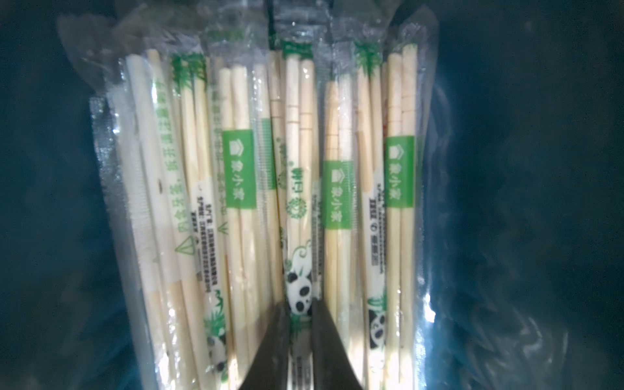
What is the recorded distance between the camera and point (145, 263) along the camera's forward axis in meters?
0.076

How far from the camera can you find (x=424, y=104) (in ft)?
0.284

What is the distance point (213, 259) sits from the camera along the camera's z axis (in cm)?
7.9

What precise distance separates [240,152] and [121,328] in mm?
80

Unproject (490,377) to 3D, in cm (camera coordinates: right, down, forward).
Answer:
(7.4, 6.9, 8.6)

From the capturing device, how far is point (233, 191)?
0.259 ft

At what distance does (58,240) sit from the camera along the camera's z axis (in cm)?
6.8

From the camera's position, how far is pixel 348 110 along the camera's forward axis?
0.080 metres

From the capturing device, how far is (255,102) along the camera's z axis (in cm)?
7.9

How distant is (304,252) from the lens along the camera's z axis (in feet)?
0.255

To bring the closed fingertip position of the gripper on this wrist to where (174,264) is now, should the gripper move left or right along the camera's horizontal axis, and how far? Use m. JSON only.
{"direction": "left", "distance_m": 0.045}

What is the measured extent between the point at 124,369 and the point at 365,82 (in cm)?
13.8

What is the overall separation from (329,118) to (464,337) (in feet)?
0.342

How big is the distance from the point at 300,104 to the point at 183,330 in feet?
0.280

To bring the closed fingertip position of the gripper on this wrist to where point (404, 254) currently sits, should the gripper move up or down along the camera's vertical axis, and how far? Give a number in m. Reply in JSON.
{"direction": "up", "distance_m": 0.027}

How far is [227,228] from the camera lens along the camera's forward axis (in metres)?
0.081

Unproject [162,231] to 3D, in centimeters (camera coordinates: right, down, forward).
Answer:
(-4.9, 1.4, 7.6)

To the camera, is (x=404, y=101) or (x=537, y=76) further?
(x=404, y=101)

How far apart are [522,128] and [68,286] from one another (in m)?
0.150

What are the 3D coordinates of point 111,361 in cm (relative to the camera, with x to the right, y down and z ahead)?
(-7.1, 5.9, 8.0)

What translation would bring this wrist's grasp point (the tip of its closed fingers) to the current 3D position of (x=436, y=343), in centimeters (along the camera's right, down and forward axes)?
(6.2, 1.6, 0.6)

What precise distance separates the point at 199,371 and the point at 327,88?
106 millimetres

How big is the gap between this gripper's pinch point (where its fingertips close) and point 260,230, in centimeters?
4.3
